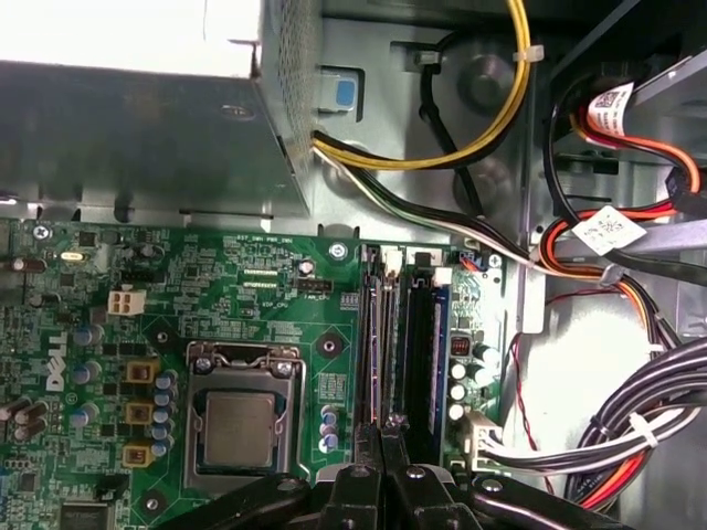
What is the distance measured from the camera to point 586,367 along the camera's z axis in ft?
0.727

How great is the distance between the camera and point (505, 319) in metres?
0.214

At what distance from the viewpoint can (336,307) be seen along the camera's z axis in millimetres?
201

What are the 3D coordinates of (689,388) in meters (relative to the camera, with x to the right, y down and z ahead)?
(0.115, 0.040, 0.148)

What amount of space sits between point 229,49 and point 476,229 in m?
0.158

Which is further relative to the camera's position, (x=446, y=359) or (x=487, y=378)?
(x=487, y=378)

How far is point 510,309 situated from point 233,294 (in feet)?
0.435

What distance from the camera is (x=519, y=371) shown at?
0.218 m

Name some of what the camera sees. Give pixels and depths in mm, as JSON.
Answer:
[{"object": "CPU socket", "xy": [240, 425], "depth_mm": 192}, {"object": "grey power supply", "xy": [132, 133], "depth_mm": 87}, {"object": "green motherboard", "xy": [232, 287], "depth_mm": 199}]

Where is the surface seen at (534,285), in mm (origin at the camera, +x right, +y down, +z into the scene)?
(88, 7, 211)

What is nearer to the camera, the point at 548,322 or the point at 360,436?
the point at 360,436

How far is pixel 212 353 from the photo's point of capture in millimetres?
196

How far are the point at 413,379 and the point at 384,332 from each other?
24 mm

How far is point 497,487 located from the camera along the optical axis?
94 mm

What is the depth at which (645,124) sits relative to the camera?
0.535ft

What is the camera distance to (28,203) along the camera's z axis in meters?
0.201

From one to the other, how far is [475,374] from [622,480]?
0.065 meters

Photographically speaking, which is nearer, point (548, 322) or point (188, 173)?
point (188, 173)
